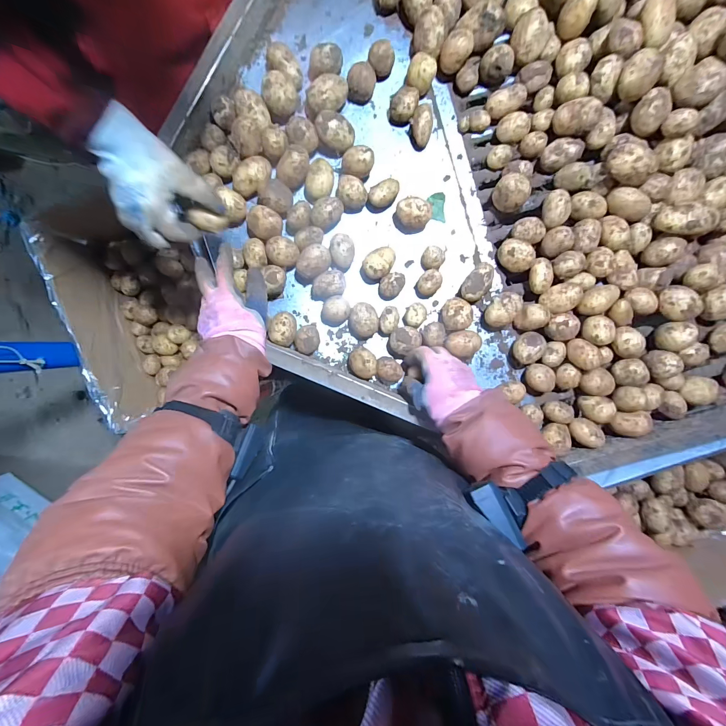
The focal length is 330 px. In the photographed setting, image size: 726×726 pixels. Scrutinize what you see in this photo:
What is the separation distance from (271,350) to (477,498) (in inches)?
13.05

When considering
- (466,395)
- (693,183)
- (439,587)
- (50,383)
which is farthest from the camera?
(50,383)

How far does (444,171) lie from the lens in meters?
0.529

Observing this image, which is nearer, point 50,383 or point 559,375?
point 559,375

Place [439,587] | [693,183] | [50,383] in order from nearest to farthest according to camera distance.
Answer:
1. [439,587]
2. [693,183]
3. [50,383]

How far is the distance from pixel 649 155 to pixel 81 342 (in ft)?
3.128

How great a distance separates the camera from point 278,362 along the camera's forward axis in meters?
0.483

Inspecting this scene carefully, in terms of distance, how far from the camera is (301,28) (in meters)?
0.511

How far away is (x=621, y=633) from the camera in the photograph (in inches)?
9.49

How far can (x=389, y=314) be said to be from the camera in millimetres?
514

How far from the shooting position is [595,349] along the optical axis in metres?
0.495

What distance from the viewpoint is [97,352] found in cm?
63.1

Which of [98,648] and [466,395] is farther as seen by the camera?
[466,395]

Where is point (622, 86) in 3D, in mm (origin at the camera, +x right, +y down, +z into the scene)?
(360, -383, 456)

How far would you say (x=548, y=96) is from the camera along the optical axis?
1.638 ft

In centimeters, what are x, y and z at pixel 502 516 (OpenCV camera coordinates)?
(14.4, 15.9, 34.1)

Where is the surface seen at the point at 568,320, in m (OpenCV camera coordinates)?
(0.311, -0.064, 0.499)

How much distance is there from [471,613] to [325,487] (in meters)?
0.149

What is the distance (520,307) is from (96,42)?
614 millimetres

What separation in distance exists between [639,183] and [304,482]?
24.13 inches

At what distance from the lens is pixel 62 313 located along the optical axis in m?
0.598

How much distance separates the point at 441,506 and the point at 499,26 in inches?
25.51

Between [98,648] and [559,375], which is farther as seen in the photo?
[559,375]
